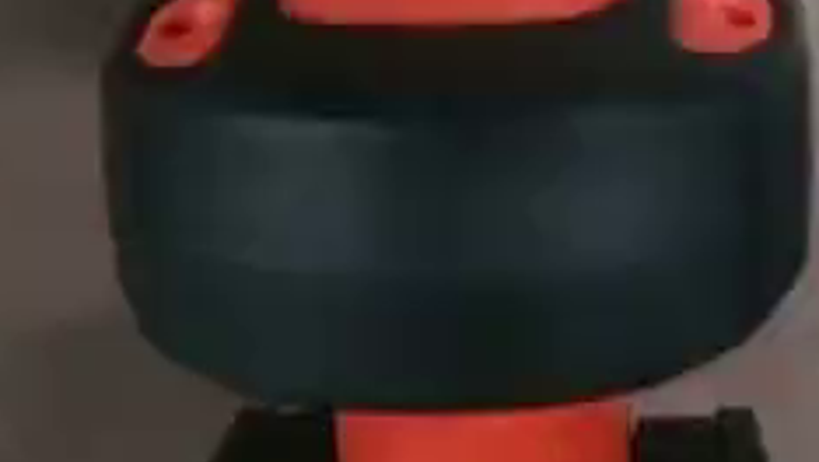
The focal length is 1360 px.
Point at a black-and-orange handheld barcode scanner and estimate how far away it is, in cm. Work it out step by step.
Location: (456, 127)
Edges: (106, 95), (633, 387)
Size in pixels = sqrt((633 - 106)^2 + (387 - 95)^2) = 602 px
True size ≈ 4.2 cm
Depth = focal length * true size / size in pixels = 1360 * 4.2 / 602 = 9.5 cm
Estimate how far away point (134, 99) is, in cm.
9.4
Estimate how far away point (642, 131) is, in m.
0.09
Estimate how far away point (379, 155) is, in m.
0.09
